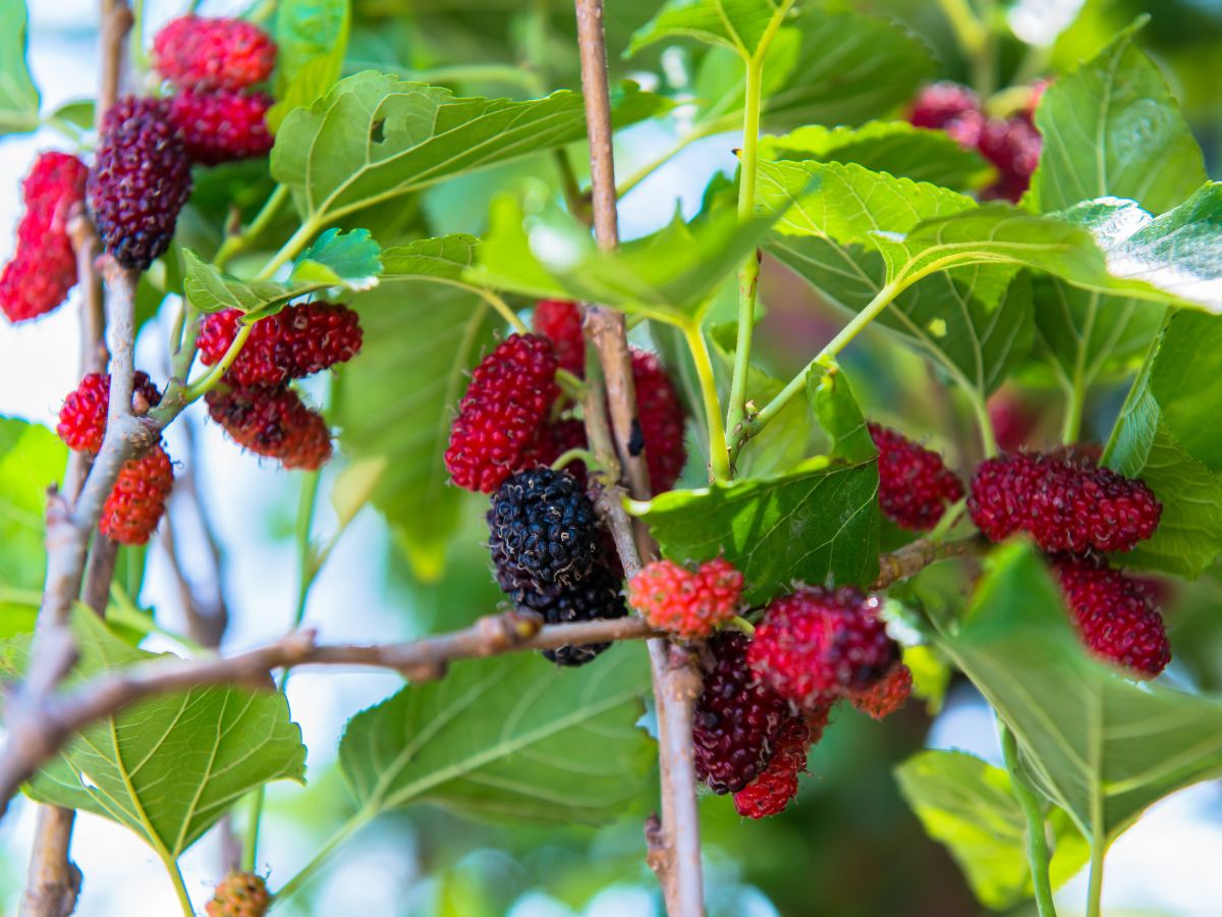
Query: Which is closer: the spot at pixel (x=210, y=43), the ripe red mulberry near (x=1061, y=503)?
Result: the ripe red mulberry near (x=1061, y=503)
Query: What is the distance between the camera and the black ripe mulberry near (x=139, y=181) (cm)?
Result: 26 cm
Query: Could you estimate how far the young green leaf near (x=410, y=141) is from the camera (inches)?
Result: 10 in
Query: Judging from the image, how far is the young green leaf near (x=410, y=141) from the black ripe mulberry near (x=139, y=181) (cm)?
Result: 4 cm
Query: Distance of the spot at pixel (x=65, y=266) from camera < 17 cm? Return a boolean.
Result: false
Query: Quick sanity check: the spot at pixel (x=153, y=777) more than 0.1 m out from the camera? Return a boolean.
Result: true
